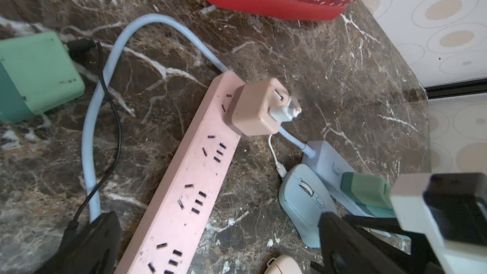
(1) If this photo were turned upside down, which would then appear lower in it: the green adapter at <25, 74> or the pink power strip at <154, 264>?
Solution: The green adapter
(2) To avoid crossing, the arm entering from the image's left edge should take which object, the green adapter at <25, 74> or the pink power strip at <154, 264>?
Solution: The green adapter
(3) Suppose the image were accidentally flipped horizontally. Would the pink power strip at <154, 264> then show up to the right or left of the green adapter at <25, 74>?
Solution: Left
